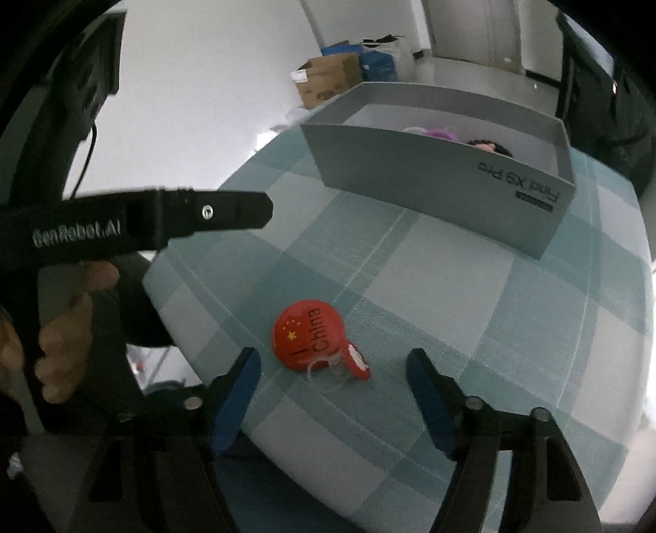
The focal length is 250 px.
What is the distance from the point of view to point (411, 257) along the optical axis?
5.93 inches

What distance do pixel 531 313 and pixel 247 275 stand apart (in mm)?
190

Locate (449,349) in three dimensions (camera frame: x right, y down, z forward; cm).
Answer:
(5.9, 3.4, 11.8)

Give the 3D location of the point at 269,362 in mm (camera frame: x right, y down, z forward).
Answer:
(-38, 46, 141)

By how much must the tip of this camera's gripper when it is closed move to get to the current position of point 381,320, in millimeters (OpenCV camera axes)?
(24, -16, 7)

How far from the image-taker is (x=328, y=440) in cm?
11.1

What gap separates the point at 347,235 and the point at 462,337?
0.100 metres

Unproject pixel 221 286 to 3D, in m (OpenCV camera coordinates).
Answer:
(-0.088, 0.002, 0.181)

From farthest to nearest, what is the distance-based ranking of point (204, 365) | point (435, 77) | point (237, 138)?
point (435, 77), point (237, 138), point (204, 365)

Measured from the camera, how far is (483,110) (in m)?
0.140

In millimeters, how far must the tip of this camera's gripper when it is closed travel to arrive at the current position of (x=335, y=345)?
4

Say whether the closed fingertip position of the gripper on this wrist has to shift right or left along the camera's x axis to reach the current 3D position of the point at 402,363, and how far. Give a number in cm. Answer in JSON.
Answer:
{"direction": "right", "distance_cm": 3.3}

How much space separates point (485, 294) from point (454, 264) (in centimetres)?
2.7

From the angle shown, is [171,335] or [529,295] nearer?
[529,295]

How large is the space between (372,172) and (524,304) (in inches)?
5.07

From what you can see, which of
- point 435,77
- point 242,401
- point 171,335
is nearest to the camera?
point 242,401

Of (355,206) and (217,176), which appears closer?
(355,206)

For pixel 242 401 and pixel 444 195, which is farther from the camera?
pixel 444 195

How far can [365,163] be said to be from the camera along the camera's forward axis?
0.513 ft

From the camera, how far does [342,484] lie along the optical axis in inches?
3.81

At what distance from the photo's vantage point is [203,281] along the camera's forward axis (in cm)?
19.0

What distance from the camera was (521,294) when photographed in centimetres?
11.8

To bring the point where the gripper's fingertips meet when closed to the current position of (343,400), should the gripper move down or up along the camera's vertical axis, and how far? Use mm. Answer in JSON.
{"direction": "down", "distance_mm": 23}

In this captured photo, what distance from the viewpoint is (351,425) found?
112mm

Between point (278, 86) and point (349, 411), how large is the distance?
123.7cm

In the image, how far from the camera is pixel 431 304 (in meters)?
0.132

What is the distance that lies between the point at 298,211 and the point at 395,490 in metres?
0.202
